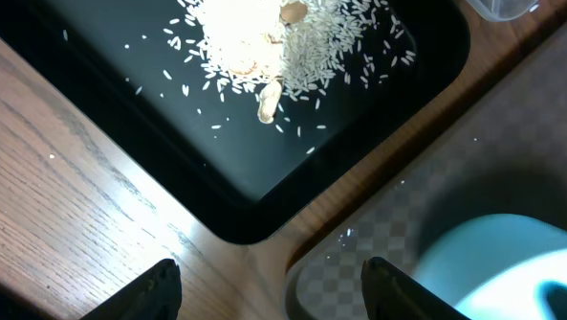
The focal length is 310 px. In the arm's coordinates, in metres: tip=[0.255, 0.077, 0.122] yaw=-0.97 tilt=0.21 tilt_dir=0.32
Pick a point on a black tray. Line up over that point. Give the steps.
Black tray: at (242, 176)
Going straight down, the gripper lands at: (257, 165)
Error right in the picture: about -0.011 m
Error up in the picture: about -0.008 m
Picture right, in the arm's axes = (cos(yaw), sin(yaw)) = (cos(-0.97), sin(-0.97)) = (0.565, -0.825)
Picture up, in the arm's axes = (-sin(yaw), cos(yaw)) = (0.825, 0.565)
Move = error right * picture right + error up * picture up = -0.011 * (0.565, -0.825) + (-0.008) * (0.825, 0.565) = (-0.013, 0.005) m
Goal = tip + move = (0.255, 0.077) + (-0.013, 0.005) = (0.242, 0.082) m
Distance to move = sqrt((-0.013)^2 + 0.005^2) = 0.014 m
Lined up before the move (within 0.02 m)? 0.014 < 0.02, so yes
